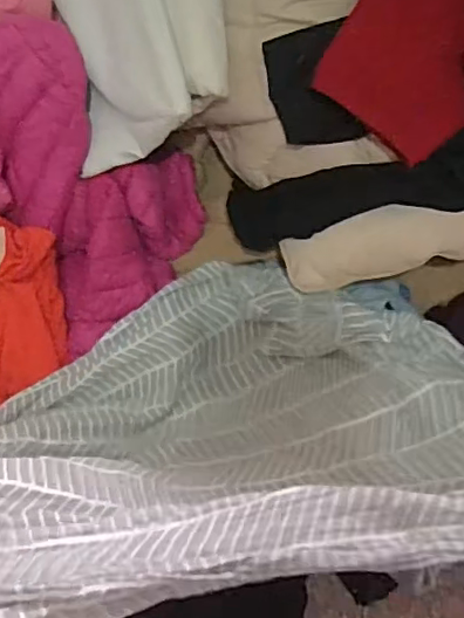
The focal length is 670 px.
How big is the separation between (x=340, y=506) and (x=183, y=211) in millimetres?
412

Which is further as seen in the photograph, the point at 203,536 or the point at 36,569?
the point at 203,536

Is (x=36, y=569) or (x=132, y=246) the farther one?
(x=132, y=246)

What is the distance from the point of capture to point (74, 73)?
2.266ft

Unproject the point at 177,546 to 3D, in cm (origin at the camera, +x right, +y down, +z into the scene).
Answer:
(-3.6, 15.4, 43.8)

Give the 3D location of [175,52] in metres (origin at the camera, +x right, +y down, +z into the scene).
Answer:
(-0.056, -0.255, 0.647)

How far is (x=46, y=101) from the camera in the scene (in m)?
0.676

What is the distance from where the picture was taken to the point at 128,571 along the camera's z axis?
0.398m

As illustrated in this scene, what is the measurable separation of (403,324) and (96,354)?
331mm

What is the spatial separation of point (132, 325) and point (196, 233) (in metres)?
0.138

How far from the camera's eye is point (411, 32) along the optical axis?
23.05 inches

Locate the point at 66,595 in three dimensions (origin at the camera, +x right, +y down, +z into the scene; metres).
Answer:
(-0.094, 0.162, 0.377)

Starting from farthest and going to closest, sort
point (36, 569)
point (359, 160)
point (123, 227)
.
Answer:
1. point (123, 227)
2. point (359, 160)
3. point (36, 569)

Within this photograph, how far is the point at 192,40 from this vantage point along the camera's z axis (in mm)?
637

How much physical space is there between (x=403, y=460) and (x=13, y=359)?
1.371 ft

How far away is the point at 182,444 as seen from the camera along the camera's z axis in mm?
706

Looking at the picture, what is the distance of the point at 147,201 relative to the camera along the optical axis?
0.756 meters

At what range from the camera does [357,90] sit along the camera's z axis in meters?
0.604

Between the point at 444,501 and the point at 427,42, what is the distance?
37.8cm

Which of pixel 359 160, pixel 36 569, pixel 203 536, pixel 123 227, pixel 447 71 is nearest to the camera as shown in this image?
pixel 36 569

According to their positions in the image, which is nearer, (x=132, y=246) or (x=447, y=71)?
(x=447, y=71)

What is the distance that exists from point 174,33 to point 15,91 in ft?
0.573

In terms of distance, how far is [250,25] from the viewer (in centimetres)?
63.2
